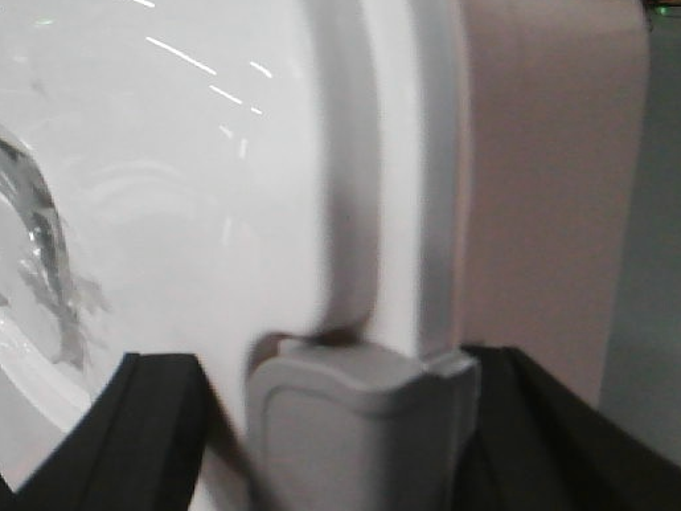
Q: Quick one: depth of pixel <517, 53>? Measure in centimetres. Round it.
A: 10 centimetres
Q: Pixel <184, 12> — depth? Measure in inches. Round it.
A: 4 inches
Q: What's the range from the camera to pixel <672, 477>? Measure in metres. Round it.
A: 0.08 metres
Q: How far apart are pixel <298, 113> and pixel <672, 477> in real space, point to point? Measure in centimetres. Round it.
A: 6 centimetres
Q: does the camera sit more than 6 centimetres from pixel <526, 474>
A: yes
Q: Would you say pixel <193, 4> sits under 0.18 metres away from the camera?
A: yes
